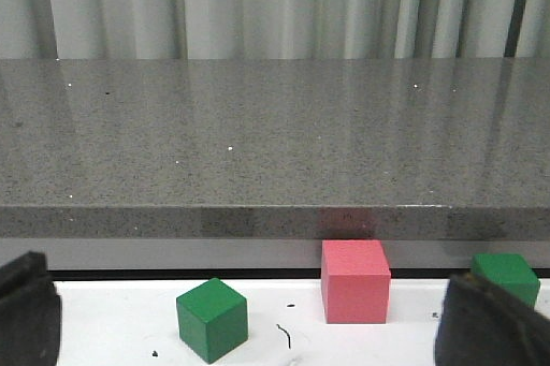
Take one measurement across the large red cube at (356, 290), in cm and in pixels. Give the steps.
Physical span ≈ 8.1 cm
Edge pixels: (356, 240), (356, 322)
Span in the image = 322 − 240 = 82 px
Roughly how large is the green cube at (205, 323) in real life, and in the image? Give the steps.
Physical span ≈ 7.4 cm
Edge pixels: (180, 337), (246, 301)
Span in the image = √((246 − 180)² + (337 − 301)²) = 75 px
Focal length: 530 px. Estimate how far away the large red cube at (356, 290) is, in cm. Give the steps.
Depth = focal length × physical span ÷ span in the image = 530 × 8.1 ÷ 82 = 52.4 cm
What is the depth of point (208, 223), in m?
0.560
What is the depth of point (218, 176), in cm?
60.9
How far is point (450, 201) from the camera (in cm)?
55.3
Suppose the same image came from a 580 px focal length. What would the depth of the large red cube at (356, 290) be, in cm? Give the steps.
Depth = focal length × physical span ÷ span in the image = 580 × 8.1 ÷ 82 = 57.3 cm
